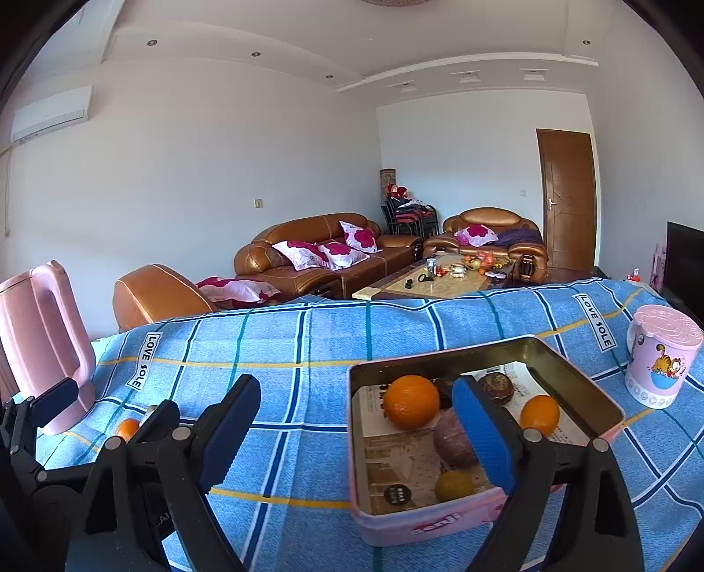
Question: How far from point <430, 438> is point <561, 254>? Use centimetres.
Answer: 423

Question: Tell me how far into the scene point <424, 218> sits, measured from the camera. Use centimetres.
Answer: 364

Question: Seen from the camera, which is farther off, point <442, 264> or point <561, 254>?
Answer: point <561, 254>

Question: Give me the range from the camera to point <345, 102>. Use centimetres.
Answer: 322

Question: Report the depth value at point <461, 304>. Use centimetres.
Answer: 31

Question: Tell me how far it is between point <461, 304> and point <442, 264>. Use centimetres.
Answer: 171

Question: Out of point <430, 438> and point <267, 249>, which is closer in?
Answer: point <430, 438>

